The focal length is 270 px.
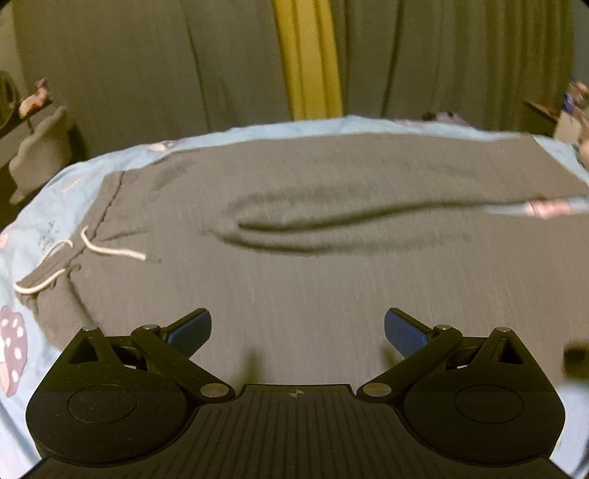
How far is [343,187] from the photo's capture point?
331 mm

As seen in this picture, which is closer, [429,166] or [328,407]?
[328,407]

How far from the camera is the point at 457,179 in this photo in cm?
33.5

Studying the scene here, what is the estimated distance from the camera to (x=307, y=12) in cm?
82.7

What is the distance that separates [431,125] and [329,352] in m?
0.599

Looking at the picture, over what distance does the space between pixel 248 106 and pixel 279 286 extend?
3.810 feet

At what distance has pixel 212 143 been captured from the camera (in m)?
0.558

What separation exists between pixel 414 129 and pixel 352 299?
480mm

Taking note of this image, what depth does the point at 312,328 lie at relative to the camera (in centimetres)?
22.5

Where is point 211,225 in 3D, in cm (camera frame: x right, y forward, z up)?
(-9.9, 31.3, 2.1)

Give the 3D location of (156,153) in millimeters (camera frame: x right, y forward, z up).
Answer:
(-324, 556, 208)

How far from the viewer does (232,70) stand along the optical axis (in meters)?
1.048

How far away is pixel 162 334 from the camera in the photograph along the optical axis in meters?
0.094

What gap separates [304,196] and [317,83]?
95.6 cm

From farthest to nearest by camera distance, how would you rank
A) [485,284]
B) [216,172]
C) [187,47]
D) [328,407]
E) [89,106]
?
[89,106], [187,47], [216,172], [485,284], [328,407]

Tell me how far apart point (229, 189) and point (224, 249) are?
10.7 centimetres

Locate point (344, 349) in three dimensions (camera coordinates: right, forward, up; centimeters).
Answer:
(3.9, 21.1, -8.6)

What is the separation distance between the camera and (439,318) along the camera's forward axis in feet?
0.731

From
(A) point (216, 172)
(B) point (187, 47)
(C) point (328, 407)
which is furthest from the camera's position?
(B) point (187, 47)

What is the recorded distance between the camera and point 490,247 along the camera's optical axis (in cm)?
27.3

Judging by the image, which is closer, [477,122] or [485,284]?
[485,284]

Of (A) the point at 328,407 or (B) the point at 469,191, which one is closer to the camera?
(A) the point at 328,407

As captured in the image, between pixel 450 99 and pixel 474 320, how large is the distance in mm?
1285
